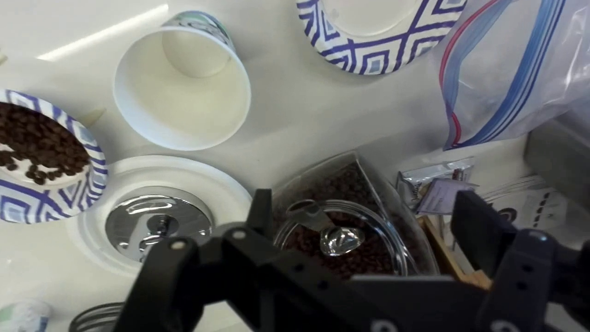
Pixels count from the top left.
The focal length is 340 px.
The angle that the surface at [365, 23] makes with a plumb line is 83°.
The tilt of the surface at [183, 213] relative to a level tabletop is 5°.
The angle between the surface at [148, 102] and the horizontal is 79°.
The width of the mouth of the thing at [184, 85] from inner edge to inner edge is 3.2in.
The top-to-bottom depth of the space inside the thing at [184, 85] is 4.3in.
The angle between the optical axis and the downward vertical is 38°.
